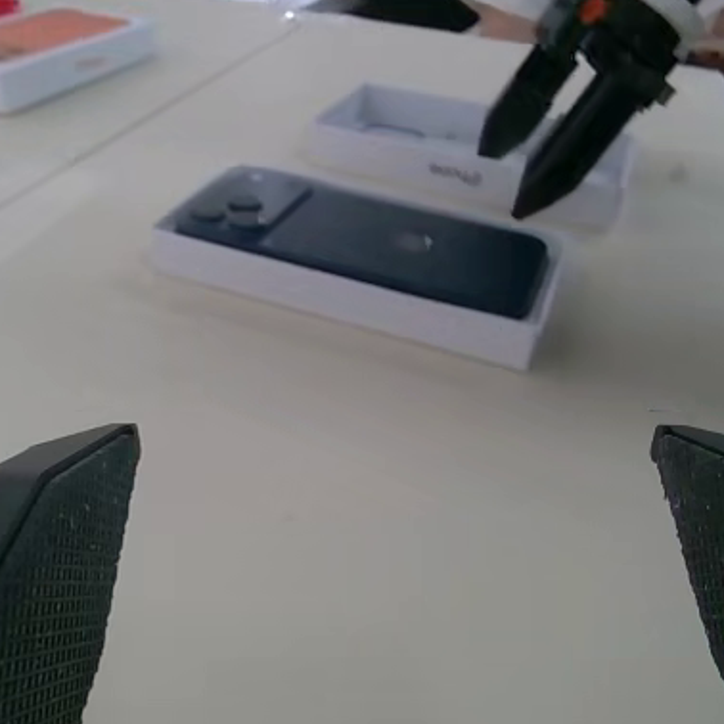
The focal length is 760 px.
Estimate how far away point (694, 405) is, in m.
0.283
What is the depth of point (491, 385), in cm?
28.5
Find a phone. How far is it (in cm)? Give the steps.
Position in the image: (265, 213)
Opposite edges: (196, 196), (541, 283)
Apparent size = √((541 - 196)² + (283 - 196)²) = 356 px
Actual size ≈ 16.1 cm
Depth = focal length × actual size / apparent size = 760 × 16.1 / 356 = 34.4 cm
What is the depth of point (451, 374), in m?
0.289
